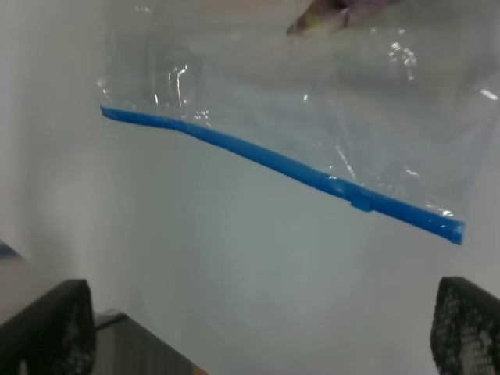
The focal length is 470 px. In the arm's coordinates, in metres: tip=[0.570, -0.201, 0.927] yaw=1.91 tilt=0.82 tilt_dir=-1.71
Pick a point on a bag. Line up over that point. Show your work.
Bag: pixel (365, 99)
Where the gripper would land: (491, 229)
Gap right in the image ≈ -0.077 m
Gap up in the image ≈ 0.078 m
Image right, in the arm's axes = (cos(yaw), sin(yaw)) = (cos(1.91), sin(1.91)) = (-0.333, 0.943)
Image up, in the arm's axes = (-sin(yaw), cos(yaw)) = (-0.943, -0.333)
Move = gap right · image right + gap up · image up = -0.077 · (-0.333, 0.943) + 0.078 · (-0.943, -0.333) = (-0.048, -0.099) m
Target = tip + move = (0.570, -0.201) + (-0.048, -0.099) = (0.522, -0.300) m
Length of the move = √((-0.048)² + (-0.099)²) = 0.110 m
Lined up before the move (within 0.02 m)? 0.110 ≥ 0.02, so no
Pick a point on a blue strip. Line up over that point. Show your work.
Blue strip: pixel (365, 199)
Where the gripper would land: (491, 229)
Gap right in the image ≈ -0.077 m
Gap up in the image ≈ 0.012 m
Image right, in the arm's axes = (cos(yaw), sin(yaw)) = (cos(1.91), sin(1.91)) = (-0.333, 0.943)
Image up, in the arm's axes = (-sin(yaw), cos(yaw)) = (-0.943, -0.333)
Move = gap right · image right + gap up · image up = -0.077 · (-0.333, 0.943) + 0.012 · (-0.943, -0.333) = (0.014, -0.077) m
Target = tip + move = (0.570, -0.201) + (0.014, -0.077) = (0.584, -0.278) m
Length of the move = √(0.014² + (-0.077)²) = 0.078 m
Lined up before the move (within 0.02 m)? 0.078 ≥ 0.02, so no
